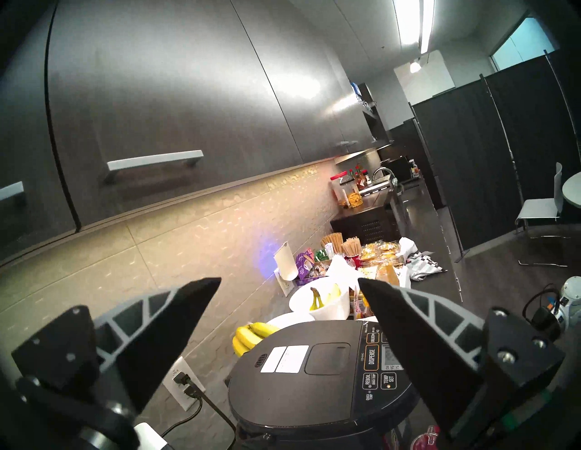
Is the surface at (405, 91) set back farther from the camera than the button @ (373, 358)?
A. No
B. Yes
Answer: B
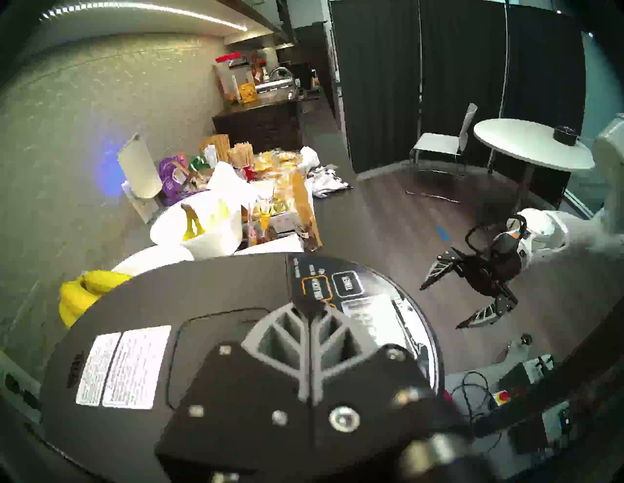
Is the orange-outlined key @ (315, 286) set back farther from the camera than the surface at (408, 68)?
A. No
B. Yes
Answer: A
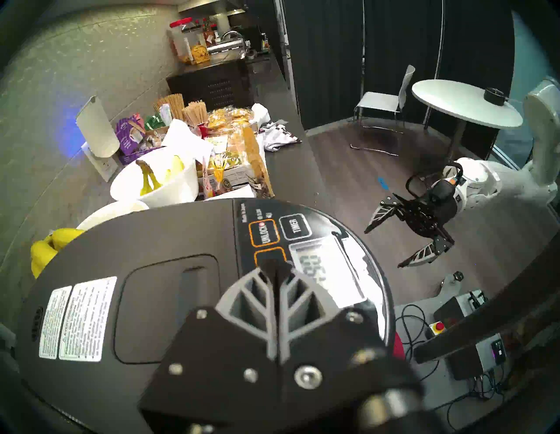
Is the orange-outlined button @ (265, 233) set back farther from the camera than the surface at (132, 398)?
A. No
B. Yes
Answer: B
